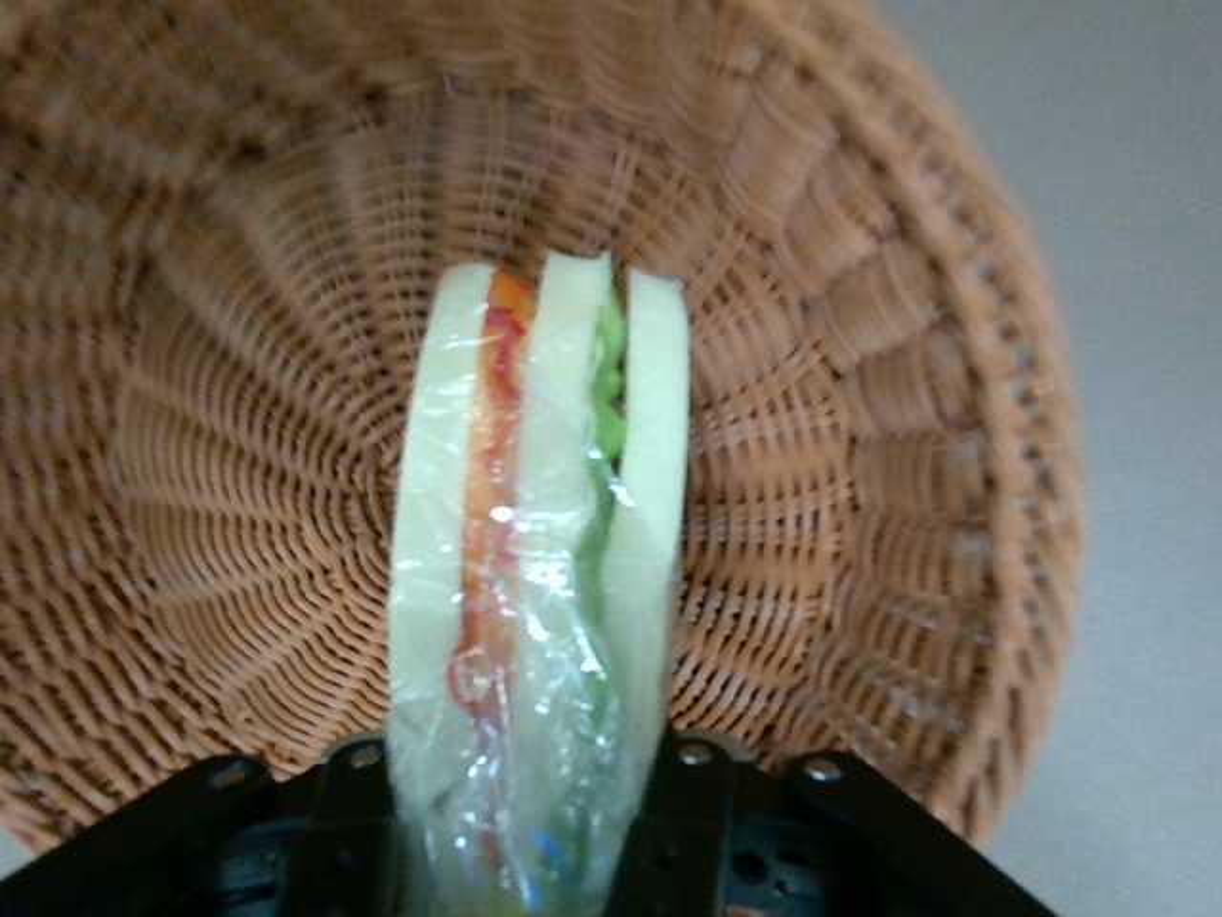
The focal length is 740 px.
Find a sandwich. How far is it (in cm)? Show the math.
Position in the image: (545, 574)
Edge pixels: (391, 577), (673, 599)
Size in the image = √((673 - 391)² + (599 - 577)²) = 283 px
Actual size ≈ 5.0 cm
Distance = focal length · actual size / size in the image = 740 · 5.0 / 283 = 13.1 cm
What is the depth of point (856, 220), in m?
0.15
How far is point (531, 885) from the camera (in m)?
0.11
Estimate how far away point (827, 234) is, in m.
0.16
